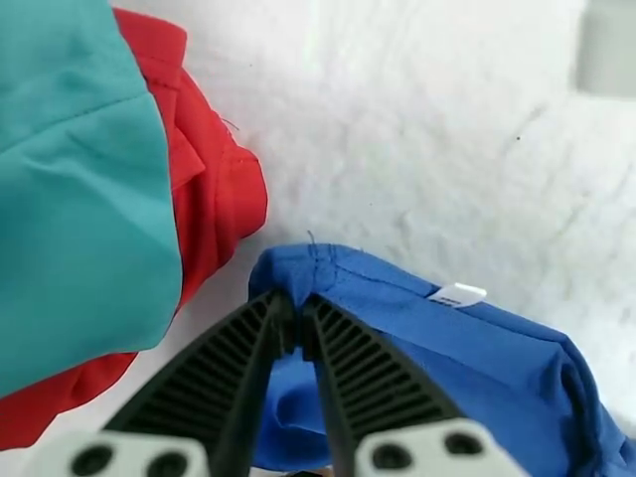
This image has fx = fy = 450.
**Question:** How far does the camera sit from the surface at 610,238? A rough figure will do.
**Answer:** Its depth is about 20 cm.

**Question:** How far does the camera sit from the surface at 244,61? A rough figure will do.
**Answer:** Its depth is about 17 cm.

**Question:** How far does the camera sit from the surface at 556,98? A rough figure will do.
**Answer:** Its depth is about 18 cm.

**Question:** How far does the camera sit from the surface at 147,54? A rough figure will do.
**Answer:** Its depth is about 13 cm.

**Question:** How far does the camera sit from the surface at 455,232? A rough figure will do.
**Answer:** Its depth is about 20 cm.

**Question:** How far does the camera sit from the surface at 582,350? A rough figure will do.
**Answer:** Its depth is about 23 cm.

